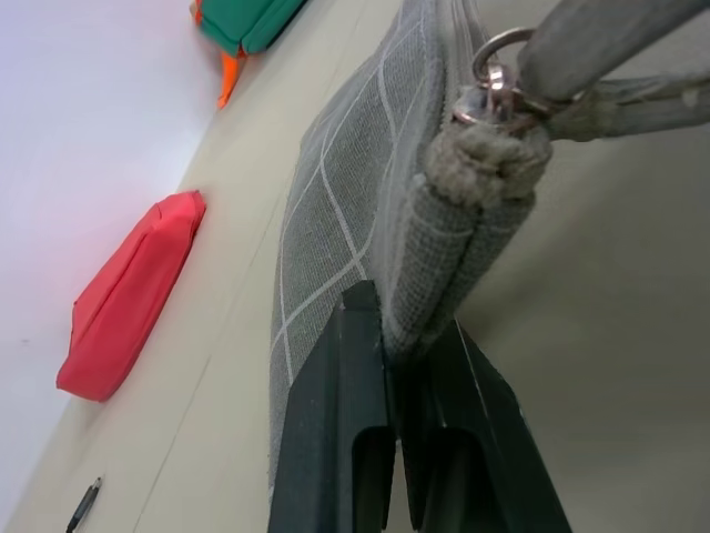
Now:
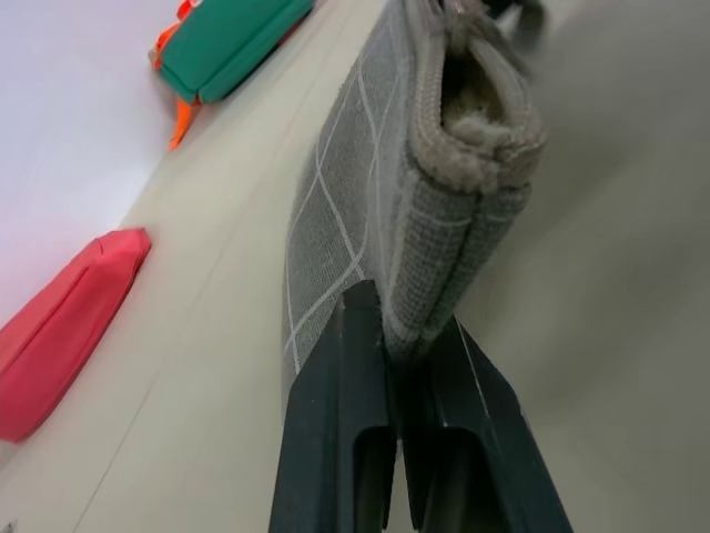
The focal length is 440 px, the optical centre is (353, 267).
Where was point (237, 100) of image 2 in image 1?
[282, 47]
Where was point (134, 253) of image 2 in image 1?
[190, 217]
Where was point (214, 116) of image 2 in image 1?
[260, 67]
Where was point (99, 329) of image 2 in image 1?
[162, 295]
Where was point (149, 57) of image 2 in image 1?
[190, 10]
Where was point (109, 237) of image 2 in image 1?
[167, 201]
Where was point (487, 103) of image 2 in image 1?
on the gripper
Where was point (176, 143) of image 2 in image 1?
[225, 101]
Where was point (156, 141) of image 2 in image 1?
[206, 100]
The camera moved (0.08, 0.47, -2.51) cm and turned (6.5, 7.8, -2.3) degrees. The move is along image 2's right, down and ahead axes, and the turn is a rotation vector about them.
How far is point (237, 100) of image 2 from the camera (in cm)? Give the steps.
Match in image 1: (282, 47)
Lens distortion: small
Without the rotation = (282, 47) rotated by (-6.5, -7.8, 2.3) degrees = (232, 97)
Disparity in x = 232 - 237 = -5 px, too small to triangulate
Depth ≈ 56.3 cm
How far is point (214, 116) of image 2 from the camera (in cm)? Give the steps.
Match in image 1: (260, 67)
Lens distortion: small
Without the rotation = (260, 67) rotated by (-6.5, -7.8, 2.3) degrees = (208, 114)
Disparity in x = 208 - 214 = -6 px, too small to triangulate
Depth ≈ 59.8 cm
